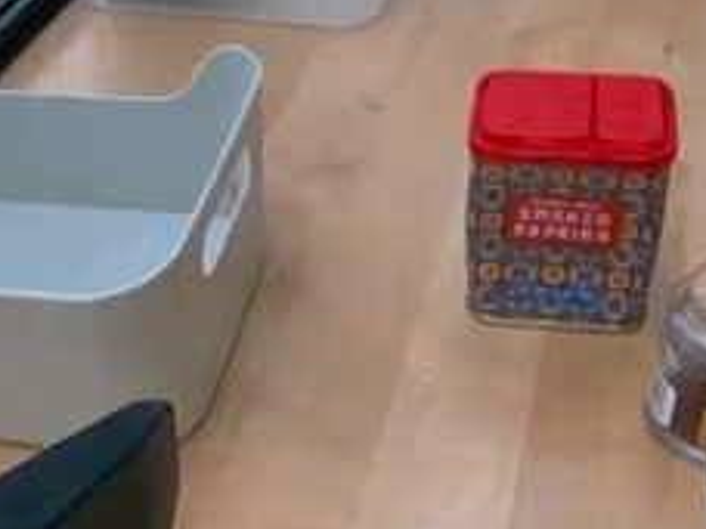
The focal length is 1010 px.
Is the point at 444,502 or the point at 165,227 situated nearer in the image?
the point at 444,502

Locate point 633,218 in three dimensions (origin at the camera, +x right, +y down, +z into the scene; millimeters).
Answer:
(92, -15, 330)

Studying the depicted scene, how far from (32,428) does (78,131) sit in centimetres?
13.3

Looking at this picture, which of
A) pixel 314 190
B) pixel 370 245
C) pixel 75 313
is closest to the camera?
pixel 75 313

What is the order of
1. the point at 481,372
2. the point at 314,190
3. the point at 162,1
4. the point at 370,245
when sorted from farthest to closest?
1. the point at 162,1
2. the point at 314,190
3. the point at 370,245
4. the point at 481,372

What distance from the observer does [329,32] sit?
536mm

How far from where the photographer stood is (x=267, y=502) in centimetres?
31.6

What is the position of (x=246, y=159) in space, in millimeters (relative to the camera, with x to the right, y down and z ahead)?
(-37, -36, 349)

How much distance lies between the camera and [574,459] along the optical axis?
321 millimetres

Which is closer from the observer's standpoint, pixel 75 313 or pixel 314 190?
pixel 75 313

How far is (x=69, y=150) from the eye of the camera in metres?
0.410

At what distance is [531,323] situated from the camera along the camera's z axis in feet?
1.197

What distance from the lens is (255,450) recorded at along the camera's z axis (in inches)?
13.07

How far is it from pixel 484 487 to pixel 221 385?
0.329 ft

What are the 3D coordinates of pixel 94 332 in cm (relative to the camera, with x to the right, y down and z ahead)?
(-7.3, 1.9, 28.1)

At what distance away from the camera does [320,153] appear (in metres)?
0.455

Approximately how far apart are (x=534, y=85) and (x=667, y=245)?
0.098 metres

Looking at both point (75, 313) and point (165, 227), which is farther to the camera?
point (165, 227)

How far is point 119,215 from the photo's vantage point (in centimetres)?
42.2

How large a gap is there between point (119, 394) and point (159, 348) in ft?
0.072

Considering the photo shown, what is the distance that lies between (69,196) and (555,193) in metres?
0.210

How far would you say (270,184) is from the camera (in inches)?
17.36

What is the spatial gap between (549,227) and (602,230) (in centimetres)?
1.7
